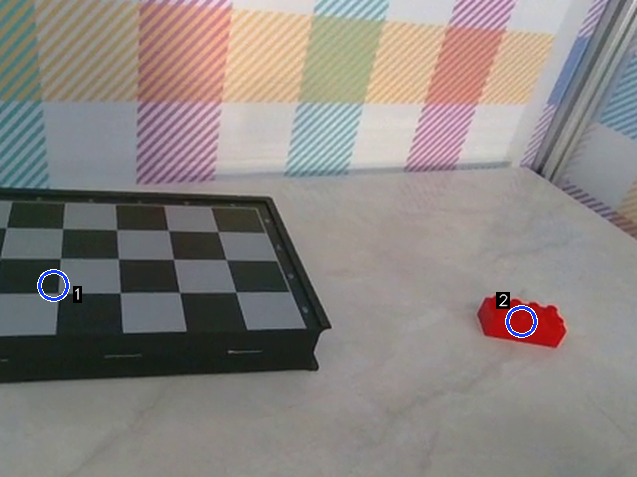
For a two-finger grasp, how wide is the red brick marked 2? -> ~3 cm
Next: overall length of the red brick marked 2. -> ~7 cm
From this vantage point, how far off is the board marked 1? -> ~38 cm
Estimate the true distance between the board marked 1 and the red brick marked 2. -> ~37 cm
